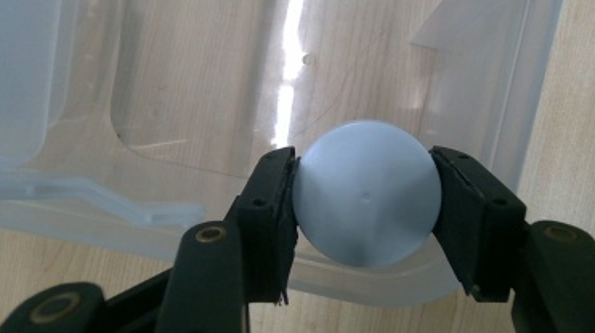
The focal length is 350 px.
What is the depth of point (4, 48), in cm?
19.7
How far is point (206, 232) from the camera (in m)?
0.070
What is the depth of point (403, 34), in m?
0.188
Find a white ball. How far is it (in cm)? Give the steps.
Pixel: (366, 194)
Edge pixels: (292, 193), (440, 193)
Size in pixels = 440 − 292 = 148 px
Real size ≈ 3.7 cm
Depth = focal length × real size ÷ size in pixels = 350 × 3.7 ÷ 148 = 8.8 cm
